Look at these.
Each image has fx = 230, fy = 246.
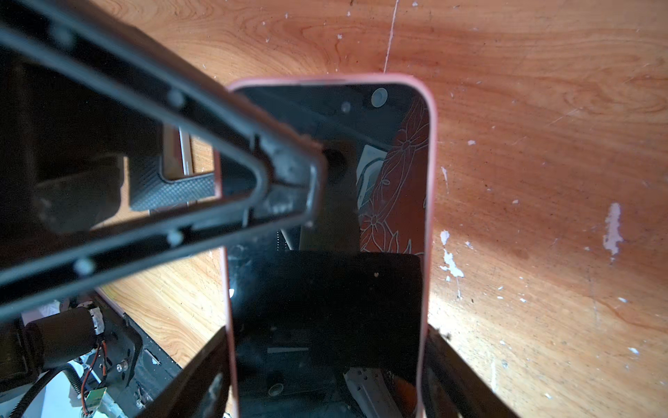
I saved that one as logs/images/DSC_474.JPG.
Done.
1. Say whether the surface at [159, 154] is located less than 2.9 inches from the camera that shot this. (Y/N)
N.
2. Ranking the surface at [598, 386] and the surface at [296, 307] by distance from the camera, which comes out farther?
The surface at [598, 386].
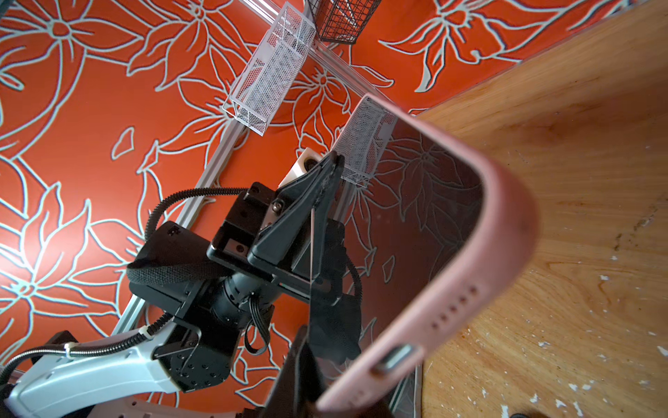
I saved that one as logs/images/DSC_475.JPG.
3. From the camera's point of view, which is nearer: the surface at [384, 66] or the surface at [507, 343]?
The surface at [507, 343].
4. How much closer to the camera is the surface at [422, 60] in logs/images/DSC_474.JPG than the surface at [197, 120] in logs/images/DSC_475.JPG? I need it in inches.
17 inches.
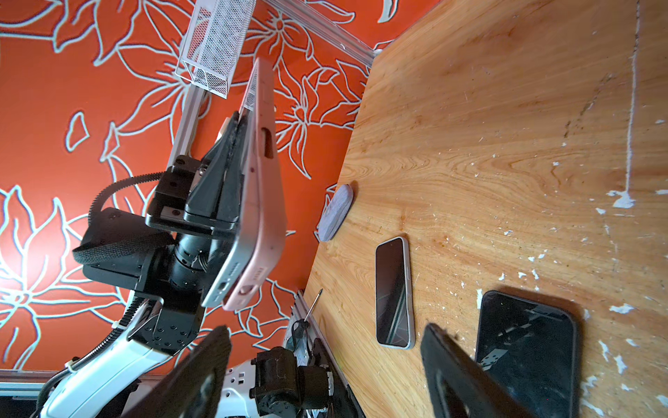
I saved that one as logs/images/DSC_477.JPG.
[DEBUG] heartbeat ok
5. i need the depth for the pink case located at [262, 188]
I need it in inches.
About 4 inches.
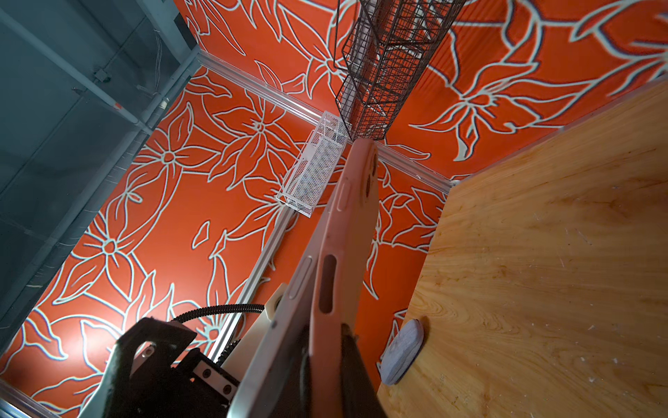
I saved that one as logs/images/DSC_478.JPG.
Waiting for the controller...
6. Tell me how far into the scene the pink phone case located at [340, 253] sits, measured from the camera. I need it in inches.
About 4 inches.
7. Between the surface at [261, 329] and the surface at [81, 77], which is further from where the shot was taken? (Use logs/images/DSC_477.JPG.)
The surface at [261, 329].
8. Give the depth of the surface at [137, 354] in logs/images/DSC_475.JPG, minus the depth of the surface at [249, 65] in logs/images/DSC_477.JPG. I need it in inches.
-16 inches.
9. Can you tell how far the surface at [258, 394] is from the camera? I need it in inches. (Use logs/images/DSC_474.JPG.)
About 3 inches.
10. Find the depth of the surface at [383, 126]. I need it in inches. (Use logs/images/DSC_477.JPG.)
About 22 inches.
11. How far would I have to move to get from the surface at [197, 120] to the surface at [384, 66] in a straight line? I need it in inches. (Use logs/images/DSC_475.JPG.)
About 20 inches.
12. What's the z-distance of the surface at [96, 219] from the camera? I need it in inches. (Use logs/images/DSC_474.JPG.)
About 3 inches.
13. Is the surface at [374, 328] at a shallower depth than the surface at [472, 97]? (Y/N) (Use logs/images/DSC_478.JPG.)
N.
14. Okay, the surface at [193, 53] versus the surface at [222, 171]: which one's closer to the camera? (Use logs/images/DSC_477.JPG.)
The surface at [222, 171].
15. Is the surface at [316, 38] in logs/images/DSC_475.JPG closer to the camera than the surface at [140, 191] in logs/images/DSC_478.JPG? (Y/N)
Y.
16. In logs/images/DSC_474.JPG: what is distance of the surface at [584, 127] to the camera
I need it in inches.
About 6 inches.
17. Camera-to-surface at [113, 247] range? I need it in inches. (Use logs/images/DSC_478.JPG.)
About 27 inches.
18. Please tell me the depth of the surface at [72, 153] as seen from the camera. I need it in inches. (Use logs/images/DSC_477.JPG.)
About 21 inches.
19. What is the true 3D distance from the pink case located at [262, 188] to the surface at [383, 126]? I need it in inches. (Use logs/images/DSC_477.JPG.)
About 20 inches.
